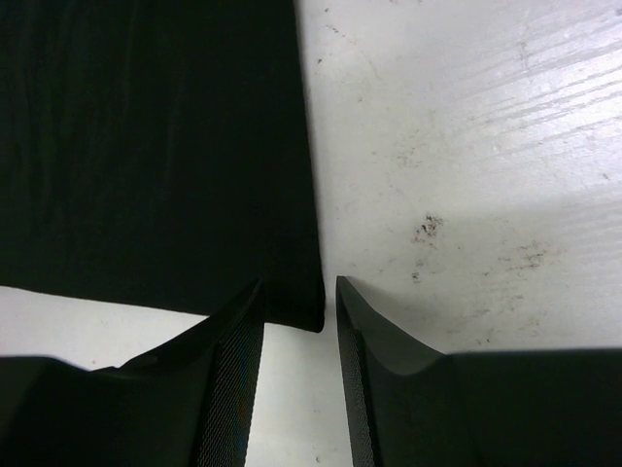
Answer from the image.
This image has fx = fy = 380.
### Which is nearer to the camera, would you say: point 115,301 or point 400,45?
Point 400,45

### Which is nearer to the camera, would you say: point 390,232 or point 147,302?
Point 390,232

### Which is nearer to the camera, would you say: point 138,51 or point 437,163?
Point 437,163

